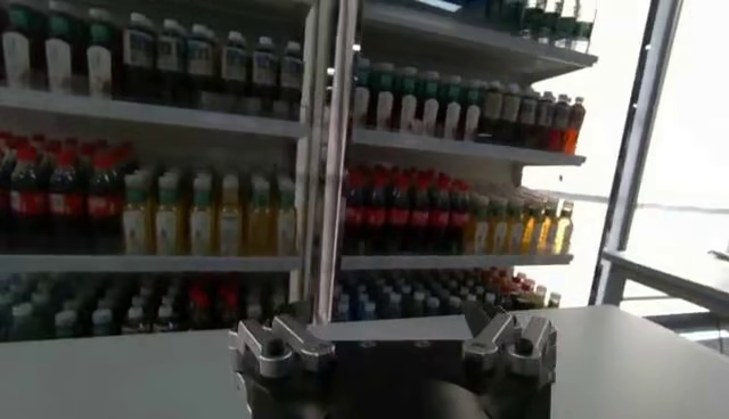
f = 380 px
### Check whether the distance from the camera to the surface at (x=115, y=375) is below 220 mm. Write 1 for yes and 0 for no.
0

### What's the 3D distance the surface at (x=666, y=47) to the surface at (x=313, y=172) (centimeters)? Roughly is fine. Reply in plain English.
The surface at (x=313, y=172) lies at a distance from the surface at (x=666, y=47) of about 227 cm.

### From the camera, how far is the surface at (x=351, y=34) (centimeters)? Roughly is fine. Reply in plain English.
Looking through the camera, the surface at (x=351, y=34) is about 85 cm away.

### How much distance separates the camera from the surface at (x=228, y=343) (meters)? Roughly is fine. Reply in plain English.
The surface at (x=228, y=343) lies at roughly 0.45 m from the camera.

